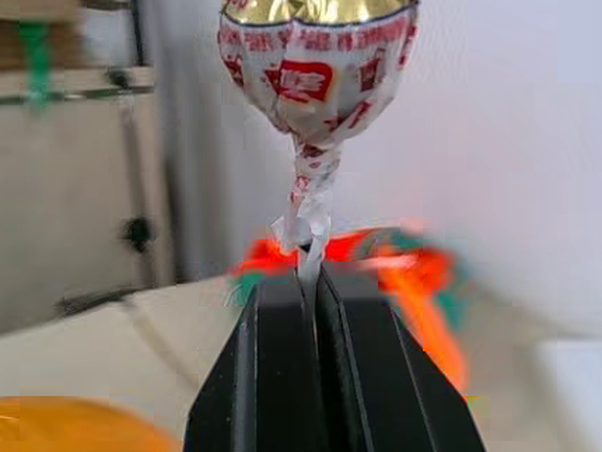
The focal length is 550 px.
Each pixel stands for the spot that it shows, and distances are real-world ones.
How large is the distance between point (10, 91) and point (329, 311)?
96.4 centimetres

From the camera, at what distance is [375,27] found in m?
0.08

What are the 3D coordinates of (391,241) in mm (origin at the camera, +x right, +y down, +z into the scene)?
(97, 17, 601)

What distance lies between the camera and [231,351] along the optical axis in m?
0.07

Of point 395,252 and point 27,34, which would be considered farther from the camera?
point 27,34

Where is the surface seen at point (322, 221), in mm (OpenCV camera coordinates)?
(4, -1, 97)

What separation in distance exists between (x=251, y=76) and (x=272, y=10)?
10 mm

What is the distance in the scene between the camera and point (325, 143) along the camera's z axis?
0.09 metres

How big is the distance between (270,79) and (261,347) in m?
0.04

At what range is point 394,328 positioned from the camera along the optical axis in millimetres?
74

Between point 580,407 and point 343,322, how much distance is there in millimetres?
445

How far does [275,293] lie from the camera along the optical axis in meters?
0.08

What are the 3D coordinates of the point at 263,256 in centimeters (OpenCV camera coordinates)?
(-4.1, 3.4, 60.3)

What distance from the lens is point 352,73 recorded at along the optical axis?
83 millimetres

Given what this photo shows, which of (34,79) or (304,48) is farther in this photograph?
(34,79)

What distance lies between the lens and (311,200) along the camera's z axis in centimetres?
9.7

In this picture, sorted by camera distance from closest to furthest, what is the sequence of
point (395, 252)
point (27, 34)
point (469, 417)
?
point (469, 417)
point (395, 252)
point (27, 34)

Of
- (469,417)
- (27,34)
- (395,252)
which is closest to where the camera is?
(469,417)

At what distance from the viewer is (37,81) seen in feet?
2.95

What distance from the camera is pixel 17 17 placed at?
33.68 inches
